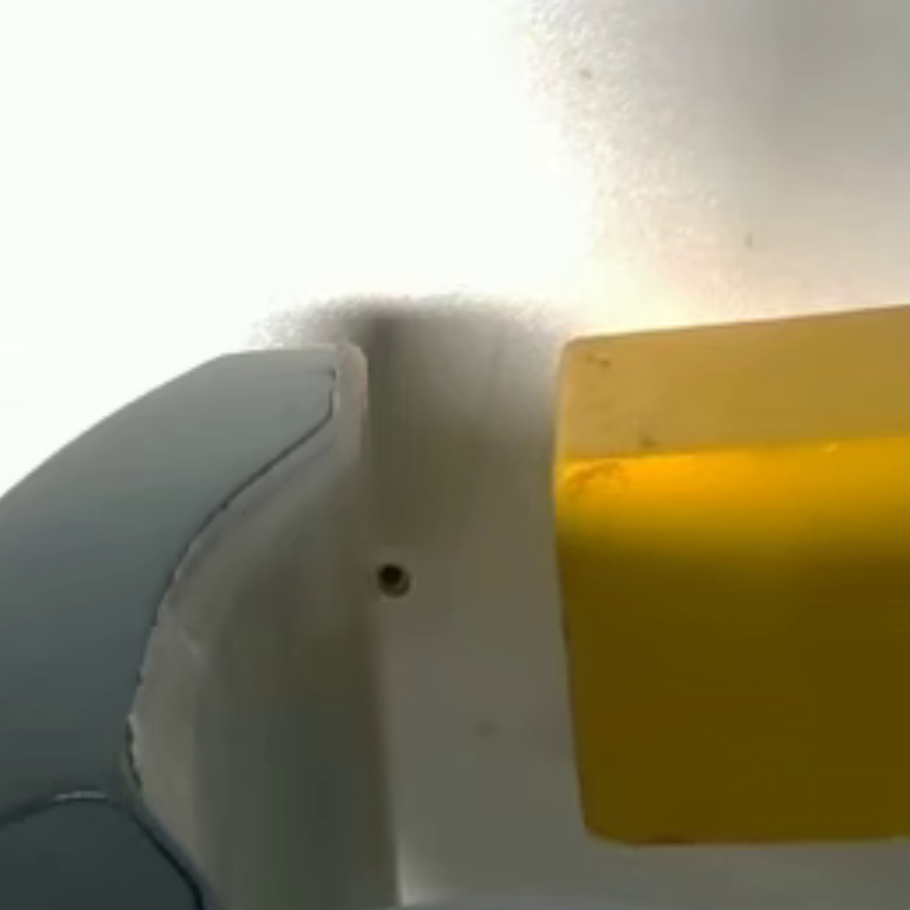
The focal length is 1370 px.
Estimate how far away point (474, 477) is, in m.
0.162
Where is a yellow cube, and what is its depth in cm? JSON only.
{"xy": [796, 610], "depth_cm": 11.6}
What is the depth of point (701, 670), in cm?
11.9
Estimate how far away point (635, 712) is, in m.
0.122
